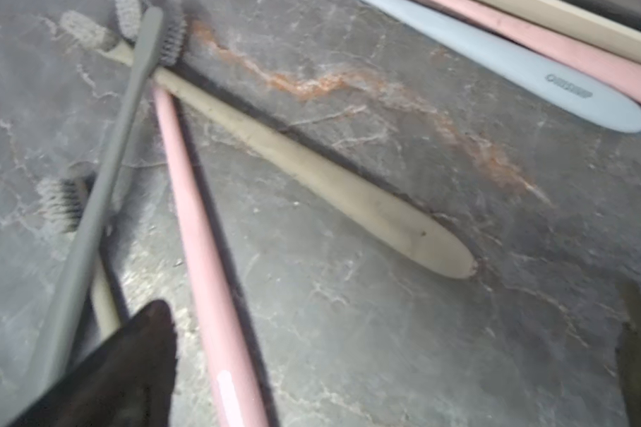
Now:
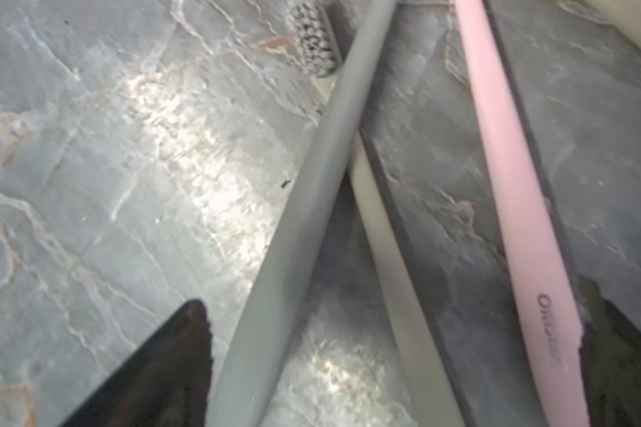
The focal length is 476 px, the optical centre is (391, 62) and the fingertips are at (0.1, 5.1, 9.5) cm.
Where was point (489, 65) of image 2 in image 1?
[189, 205]
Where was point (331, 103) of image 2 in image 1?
[72, 250]
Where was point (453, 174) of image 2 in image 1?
[174, 289]
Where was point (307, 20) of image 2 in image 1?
[53, 193]
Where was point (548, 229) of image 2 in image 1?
[234, 323]
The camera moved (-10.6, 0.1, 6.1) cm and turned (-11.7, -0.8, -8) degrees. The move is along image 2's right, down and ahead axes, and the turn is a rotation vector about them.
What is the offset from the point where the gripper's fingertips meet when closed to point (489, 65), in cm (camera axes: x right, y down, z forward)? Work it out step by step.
In image 1: (189, 205)
Lens distortion: small
With the camera's turn undone = (189, 205) rotated by (11.7, 0.8, 8) degrees = (193, 76)
Shift in x = 193 - 489 = -296 px
Pixels from centre = 193 - 391 = -198 px
Depth = (focal length × move right - pixels from centre × move ahead) / shift = (476 × (-10.6) - (-198) × 6.1) / (-296) = (-5045.6 - (-1207.8)) / (-296) = -3837.8 / (-296) = 13.0 cm
Right of the camera = (x - centre x) × depth / focal length = (489 - 391) × 13.0 / 476 = 2.7 cm
Down from the camera = (y - centre y) × depth / focal length = (65 - 62) × 13.0 / 476 = 0.1 cm
From the fingertips = (right, down, depth) - fingertips = (2.7, 0.1, 13.0) - (0.1, 5.1, 9.5) = (2.6, -5.0, 3.5) cm
Between the fingers? no
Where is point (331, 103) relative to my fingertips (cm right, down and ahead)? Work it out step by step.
In image 1: (72, 250)
Lens distortion: small
With the camera's turn undone = (72, 250) rotated by (11.7, 0.8, 8) degrees = (81, 102)
Shift in x = 81 - 331 = -250 px
Pixels from centre = 81 - 391 = -310 px
Depth = (focal length × move right - pixels from centre × move ahead) / shift = (476 × (-10.6) - (-310) × 6.1) / (-250) = (-5045.6 - (-1891)) / (-250) = -3154.6 / (-250) = 12.6 cm
Right of the camera = (x - centre x) × depth / focal length = (331 - 391) × 12.6 / 476 = -1.6 cm
Down from the camera = (y - centre y) × depth / focal length = (103 - 62) × 12.6 / 476 = 1.1 cm
From the fingertips = (right, down, depth) - fingertips = (-1.6, 1.1, 12.6) - (0.1, 5.1, 9.5) = (-1.7, -4.0, 3.1) cm
Between the fingers? no
